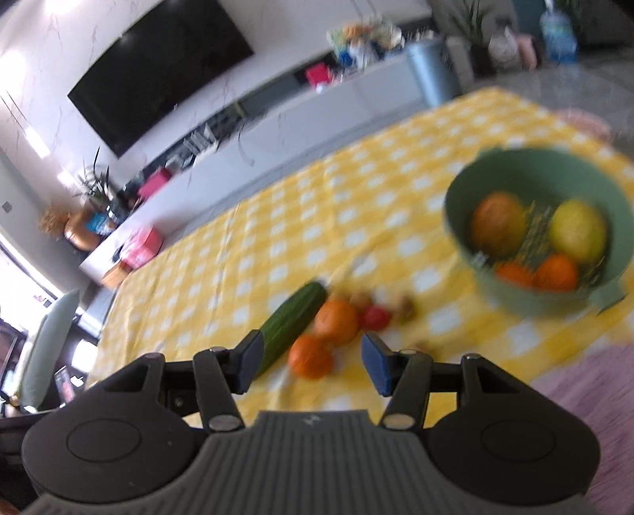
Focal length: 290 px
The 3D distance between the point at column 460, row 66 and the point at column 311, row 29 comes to 0.943 metres.
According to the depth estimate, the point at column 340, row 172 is 0.550 metres from the camera.
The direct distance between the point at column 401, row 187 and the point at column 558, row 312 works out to 0.311 metres.
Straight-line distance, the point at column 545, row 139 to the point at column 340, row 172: 0.389 metres.
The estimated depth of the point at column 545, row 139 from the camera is 0.340 metres.
